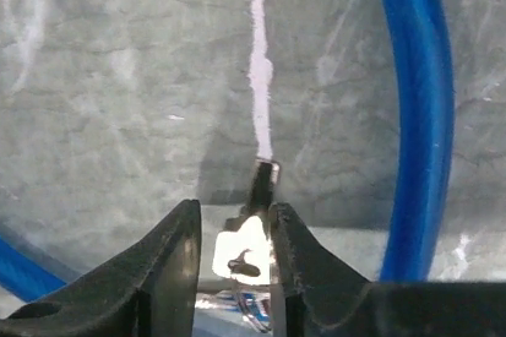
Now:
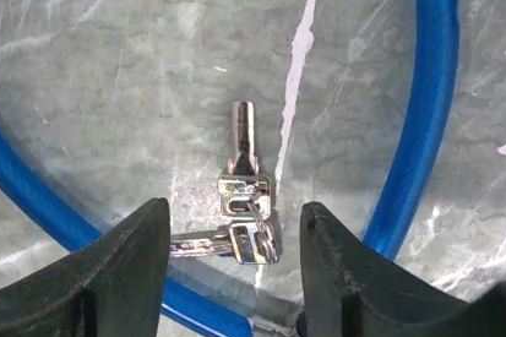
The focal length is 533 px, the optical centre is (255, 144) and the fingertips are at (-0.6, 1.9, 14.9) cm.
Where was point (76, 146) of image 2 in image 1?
[52, 218]
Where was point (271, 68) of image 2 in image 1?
[232, 107]
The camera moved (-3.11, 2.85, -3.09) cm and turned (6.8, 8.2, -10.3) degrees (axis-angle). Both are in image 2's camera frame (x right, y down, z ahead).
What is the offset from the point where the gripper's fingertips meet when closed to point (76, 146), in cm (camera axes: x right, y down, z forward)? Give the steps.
Match in image 1: (52, 218)
Lens distortion: small
Without the rotation = (52, 218) rotated by (-6.8, -8.2, 10.3) degrees = (-63, 243)
Parallax in x = -63 - 76 = -139 px
Pixels from centre = -63 - 255 = -318 px
Depth = (focal length * move right - pixels from centre * move ahead) / parallax = (533 * (-3.11) - (-318) * (-3.09)) / (-139) = (-1657.63 - 982.62) / (-139) = -2640.25 / (-139) = 19.0 cm
Right of the camera = (x - centre x) * depth / focal length = (76 - 255) * 19.0 / 533 = -6.4 cm
Down from the camera = (y - centre y) * depth / focal length = (146 - 144) * 19.0 / 533 = 0.1 cm
Offset = (right, down, depth) - fingertips = (-6.4, 0.1, 19.0) - (-0.6, 1.9, 14.9) = (-5.8, -1.8, 4.1) cm
If I closed now, would that point be between the fingertips? no
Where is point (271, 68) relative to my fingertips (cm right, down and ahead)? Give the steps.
Match in image 1: (232, 107)
Lens distortion: small
Without the rotation = (232, 107) rotated by (-6.8, -8.2, 10.3) degrees = (156, 160)
Parallax in x = 156 - 271 = -115 px
Pixels from centre = 156 - 255 = -99 px
Depth = (focal length * move right - pixels from centre * move ahead) / parallax = (533 * (-3.11) - (-99) * (-3.09)) / (-115) = (-1657.63 - 305.91) / (-115) = -1963.54 / (-115) = 17.1 cm
Right of the camera = (x - centre x) * depth / focal length = (271 - 255) * 17.1 / 533 = 0.5 cm
Down from the camera = (y - centre y) * depth / focal length = (68 - 144) * 17.1 / 533 = -2.4 cm
Offset = (right, down, depth) - fingertips = (0.5, -2.4, 17.1) - (-0.6, 1.9, 14.9) = (1.1, -4.3, 2.2) cm
If I closed now, would that point be between the fingertips? no
